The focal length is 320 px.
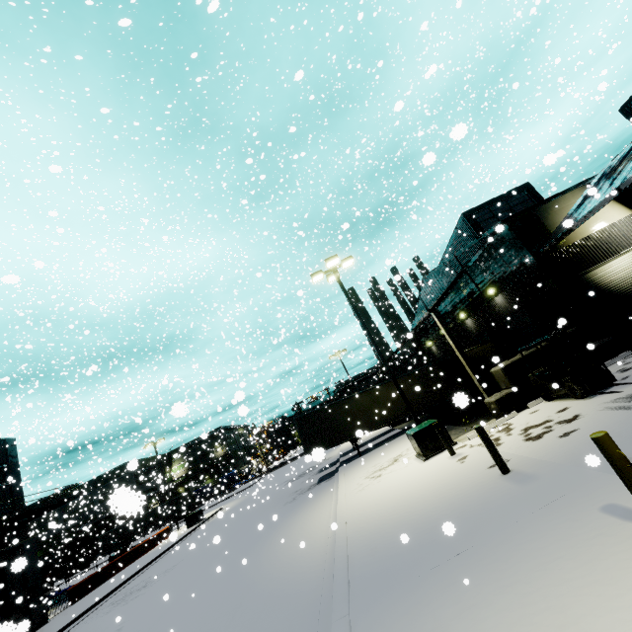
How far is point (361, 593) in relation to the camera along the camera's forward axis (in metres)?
5.61

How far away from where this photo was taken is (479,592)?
4.25 metres

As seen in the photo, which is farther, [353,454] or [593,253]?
[353,454]

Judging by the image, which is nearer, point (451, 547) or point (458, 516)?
point (451, 547)

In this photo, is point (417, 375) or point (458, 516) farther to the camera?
point (417, 375)

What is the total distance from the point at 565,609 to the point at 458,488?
4.86 meters

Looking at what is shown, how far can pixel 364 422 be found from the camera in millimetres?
21891

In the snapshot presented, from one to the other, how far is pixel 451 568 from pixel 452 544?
70 centimetres

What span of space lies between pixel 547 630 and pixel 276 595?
22.6 ft

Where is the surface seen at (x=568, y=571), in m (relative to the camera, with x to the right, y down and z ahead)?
(3.10, 3.14, 3.89)

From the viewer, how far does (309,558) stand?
9250 millimetres

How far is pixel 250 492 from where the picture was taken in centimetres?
4047

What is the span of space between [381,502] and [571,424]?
596 cm

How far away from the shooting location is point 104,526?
201ft

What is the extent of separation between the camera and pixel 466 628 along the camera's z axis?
3814mm

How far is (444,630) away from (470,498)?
3756 millimetres

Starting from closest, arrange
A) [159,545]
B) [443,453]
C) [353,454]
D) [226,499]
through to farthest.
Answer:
[443,453]
[353,454]
[159,545]
[226,499]

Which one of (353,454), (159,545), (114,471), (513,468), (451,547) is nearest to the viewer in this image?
(451,547)

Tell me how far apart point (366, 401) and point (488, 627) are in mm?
18849

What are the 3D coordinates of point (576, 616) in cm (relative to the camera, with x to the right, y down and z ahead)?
(270, 312, 328)

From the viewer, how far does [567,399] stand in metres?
11.4

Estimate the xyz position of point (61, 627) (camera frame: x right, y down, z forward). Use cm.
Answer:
(-1259, 1542, 1564)

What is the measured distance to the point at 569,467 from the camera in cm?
631
